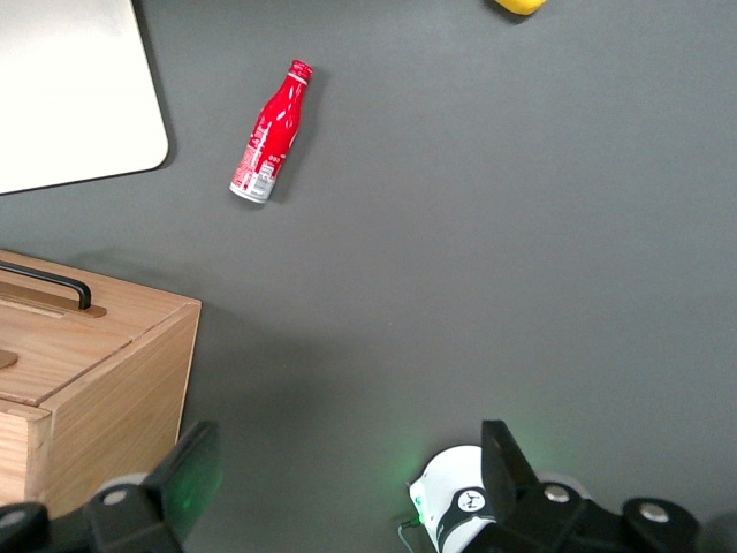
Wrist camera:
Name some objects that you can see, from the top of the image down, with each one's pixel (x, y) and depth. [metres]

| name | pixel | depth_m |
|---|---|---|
| silver laptop | [78, 101] | 0.599 |
| red bottle | [273, 134] | 0.571 |
| wooden box | [92, 396] | 0.415 |

